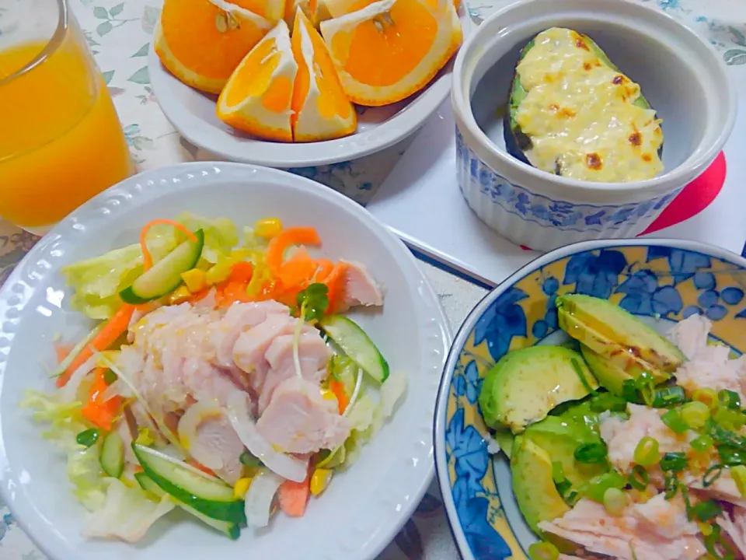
### What's the depth of the orange wedge near (318, 89) in this frame?
It's 42.6 centimetres away.

### Is the baked avocado half near (580, 113) small enough across to fit a 11 centimetres opening? Reply YES or NO.
YES

### From the camera, how far is the baked avocado half near (580, 113)?
Depth: 38.9 centimetres.

### Find the distance between the orange wedge near (318, 89) and the baked avocado half near (580, 113).
Approximately 12.0 centimetres.

